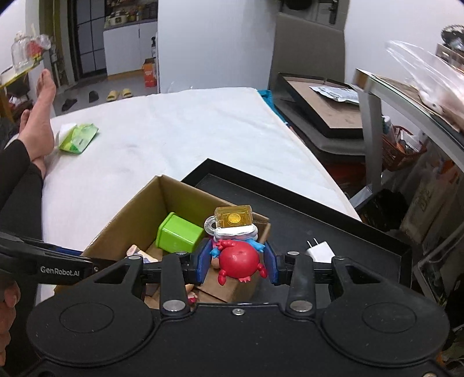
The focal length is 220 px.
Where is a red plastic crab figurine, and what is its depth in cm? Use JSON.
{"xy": [239, 259], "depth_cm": 11.7}
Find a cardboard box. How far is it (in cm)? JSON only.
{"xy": [148, 67], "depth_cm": 178.9}
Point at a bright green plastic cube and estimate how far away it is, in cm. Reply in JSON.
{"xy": [177, 235], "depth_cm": 24.4}
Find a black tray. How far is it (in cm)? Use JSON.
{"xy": [298, 219], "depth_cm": 34.0}
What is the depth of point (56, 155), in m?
0.434
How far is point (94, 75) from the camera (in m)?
2.406
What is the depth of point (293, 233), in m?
0.322
